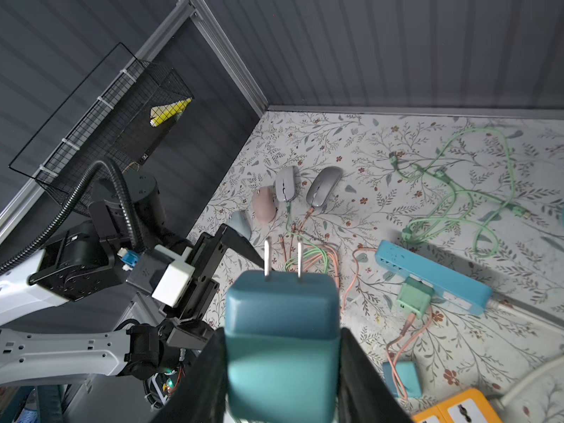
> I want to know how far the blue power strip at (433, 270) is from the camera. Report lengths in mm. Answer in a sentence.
Relative to the camera, the blue power strip at (433, 270) sits at a depth of 365 mm.
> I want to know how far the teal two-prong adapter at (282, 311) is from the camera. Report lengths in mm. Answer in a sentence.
Relative to the camera, the teal two-prong adapter at (282, 311) sits at a depth of 78 mm.
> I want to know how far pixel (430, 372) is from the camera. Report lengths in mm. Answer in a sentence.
Relative to the camera, pixel (430, 372) sits at a depth of 356 mm.
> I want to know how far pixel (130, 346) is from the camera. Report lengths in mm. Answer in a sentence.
Relative to the camera, pixel (130, 346) sits at a depth of 495 mm.
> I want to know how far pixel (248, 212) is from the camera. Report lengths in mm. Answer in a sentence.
Relative to the camera, pixel (248, 212) sits at a depth of 708 mm.
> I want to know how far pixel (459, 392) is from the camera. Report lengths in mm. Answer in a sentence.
Relative to the camera, pixel (459, 392) sits at a depth of 330 mm.
